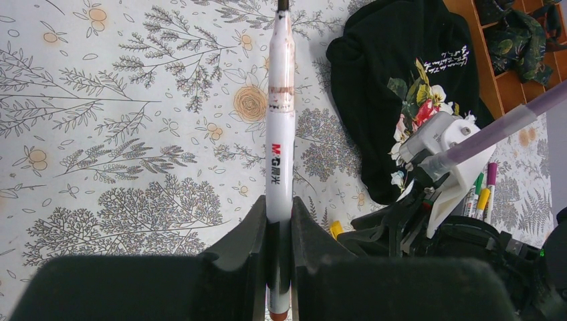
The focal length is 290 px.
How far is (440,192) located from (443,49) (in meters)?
0.324

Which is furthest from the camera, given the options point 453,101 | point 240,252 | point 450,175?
point 453,101

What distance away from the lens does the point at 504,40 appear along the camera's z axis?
17.96 inches

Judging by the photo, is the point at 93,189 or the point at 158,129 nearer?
the point at 93,189

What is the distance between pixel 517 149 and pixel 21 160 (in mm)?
774

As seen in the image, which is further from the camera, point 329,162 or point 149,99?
point 329,162

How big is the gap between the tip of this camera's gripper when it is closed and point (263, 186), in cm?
16.6

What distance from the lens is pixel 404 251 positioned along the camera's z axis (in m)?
0.206

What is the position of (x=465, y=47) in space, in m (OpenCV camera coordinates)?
(0.261, -0.168, 0.413)

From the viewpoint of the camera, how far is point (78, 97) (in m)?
0.240

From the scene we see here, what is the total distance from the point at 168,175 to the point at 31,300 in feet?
0.828

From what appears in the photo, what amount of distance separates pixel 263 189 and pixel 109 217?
0.480 feet

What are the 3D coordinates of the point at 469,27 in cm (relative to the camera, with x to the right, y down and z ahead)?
(29.7, -21.9, 45.9)

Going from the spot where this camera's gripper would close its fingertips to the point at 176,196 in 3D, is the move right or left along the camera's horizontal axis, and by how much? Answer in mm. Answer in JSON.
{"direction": "left", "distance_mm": 100}

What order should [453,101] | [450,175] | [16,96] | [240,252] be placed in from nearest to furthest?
[240,252]
[450,175]
[16,96]
[453,101]

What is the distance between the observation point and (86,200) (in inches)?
9.38

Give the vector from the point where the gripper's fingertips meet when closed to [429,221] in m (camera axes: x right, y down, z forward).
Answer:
(0.105, 0.022, 0.053)

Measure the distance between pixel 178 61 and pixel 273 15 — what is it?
127 millimetres

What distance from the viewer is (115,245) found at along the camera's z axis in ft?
0.807

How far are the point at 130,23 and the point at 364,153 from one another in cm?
28.7

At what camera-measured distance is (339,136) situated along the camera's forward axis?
0.368 meters

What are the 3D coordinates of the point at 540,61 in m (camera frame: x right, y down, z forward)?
(0.408, -0.161, 0.454)

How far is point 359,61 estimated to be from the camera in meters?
0.332

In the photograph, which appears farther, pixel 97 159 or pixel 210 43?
pixel 210 43

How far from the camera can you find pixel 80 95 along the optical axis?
241mm

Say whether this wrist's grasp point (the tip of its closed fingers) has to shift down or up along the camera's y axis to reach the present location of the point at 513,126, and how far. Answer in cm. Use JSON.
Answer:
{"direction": "up", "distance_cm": 3.7}

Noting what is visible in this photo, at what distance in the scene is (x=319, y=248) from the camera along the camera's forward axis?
8.0 centimetres
